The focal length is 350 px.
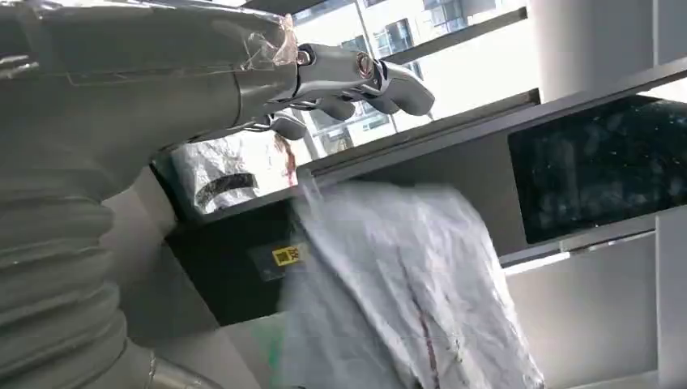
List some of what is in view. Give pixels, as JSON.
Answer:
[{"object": "held parcel", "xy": [413, 284]}]

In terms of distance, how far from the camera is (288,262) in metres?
0.46

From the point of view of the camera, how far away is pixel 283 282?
0.47 m

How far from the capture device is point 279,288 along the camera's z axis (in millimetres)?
477
